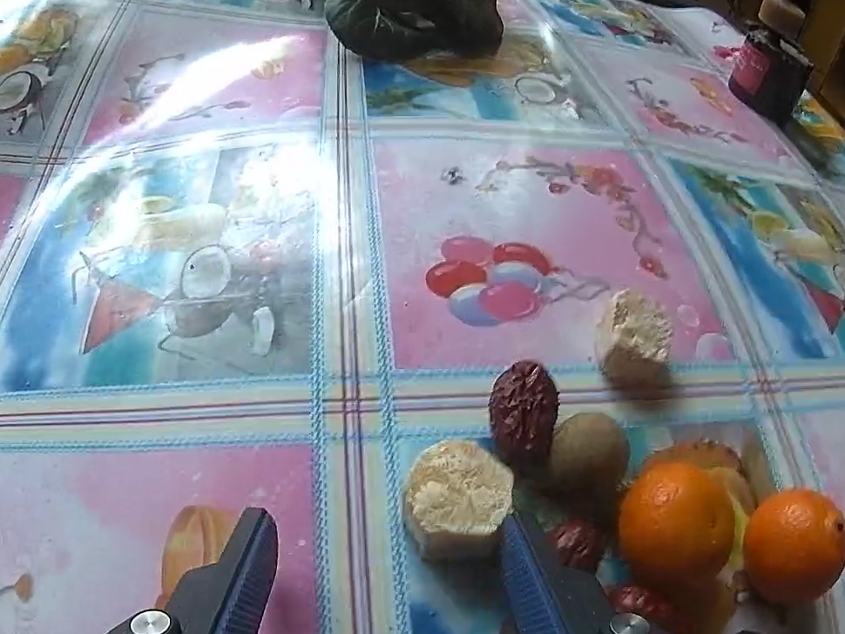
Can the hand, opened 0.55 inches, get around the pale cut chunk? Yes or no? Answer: No.
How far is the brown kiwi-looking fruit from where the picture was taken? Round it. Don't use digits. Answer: Five inches.
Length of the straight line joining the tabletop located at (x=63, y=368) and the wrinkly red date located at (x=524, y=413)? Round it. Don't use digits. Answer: Six inches.
